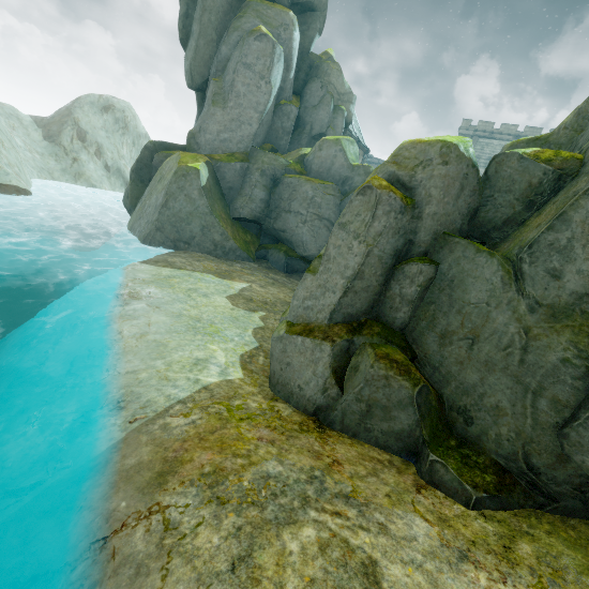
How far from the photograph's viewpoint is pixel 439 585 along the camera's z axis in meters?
3.71

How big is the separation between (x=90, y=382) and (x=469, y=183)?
8.68 m

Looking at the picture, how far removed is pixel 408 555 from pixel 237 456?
2.50 metres

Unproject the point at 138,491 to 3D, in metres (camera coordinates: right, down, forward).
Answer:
(-2.18, 2.73, 4.62)

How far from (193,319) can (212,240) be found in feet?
36.3

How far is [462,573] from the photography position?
3.92 m

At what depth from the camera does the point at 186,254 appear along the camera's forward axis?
1943 cm

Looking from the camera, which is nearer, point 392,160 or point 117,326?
point 392,160

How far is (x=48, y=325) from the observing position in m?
9.90

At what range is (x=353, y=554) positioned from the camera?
12.6 ft

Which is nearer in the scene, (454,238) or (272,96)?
(454,238)

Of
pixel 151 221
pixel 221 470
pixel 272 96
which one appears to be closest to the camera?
pixel 221 470

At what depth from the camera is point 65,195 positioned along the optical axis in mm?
40385

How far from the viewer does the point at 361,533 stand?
4.12 meters

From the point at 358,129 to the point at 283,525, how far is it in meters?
47.5

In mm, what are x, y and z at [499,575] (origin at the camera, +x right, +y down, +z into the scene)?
(2316, 3195, 3999)

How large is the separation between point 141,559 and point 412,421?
4.26 meters

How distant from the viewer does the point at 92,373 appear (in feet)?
24.1

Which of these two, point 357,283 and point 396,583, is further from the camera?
point 357,283

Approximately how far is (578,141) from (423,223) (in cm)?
404

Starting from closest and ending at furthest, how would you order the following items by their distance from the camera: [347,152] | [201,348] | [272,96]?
[201,348]
[347,152]
[272,96]

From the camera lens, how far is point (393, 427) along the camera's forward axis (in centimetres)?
589

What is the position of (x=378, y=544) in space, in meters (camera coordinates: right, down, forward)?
(0.97, 2.92, 4.03)
